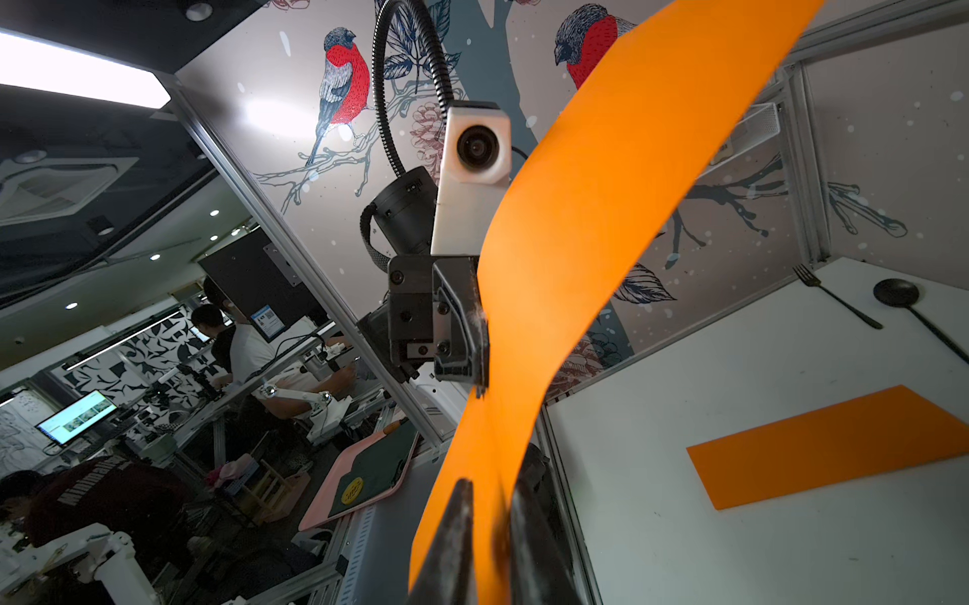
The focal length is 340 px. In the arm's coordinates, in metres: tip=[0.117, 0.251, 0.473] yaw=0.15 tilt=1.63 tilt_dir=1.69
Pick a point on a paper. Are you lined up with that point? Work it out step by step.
Paper: at (603, 209)
Spot straight below the gripper: (494, 501)
Gap right in the picture ≈ 0.053 m
Gap up in the picture ≈ 0.000 m
Picture right, in the arm's axes = (cos(yaw), sin(yaw)) = (cos(0.15), sin(0.15)) = (0.989, 0.149)
Picture up, in the arm's axes = (-sin(yaw), cos(yaw)) = (-0.149, 0.989)
Move = gap right * picture right + gap up * picture up = 0.053 * (0.989, 0.149) + 0.000 * (-0.149, 0.989) = (0.052, 0.008) m
Target = tip + move = (0.117, 0.251) + (0.052, 0.008) = (0.169, 0.259) m
Length of the move = sqrt(0.052^2 + 0.008^2) = 0.053 m
Lined up (within 0.02 m)? 0.053 >= 0.02, so no
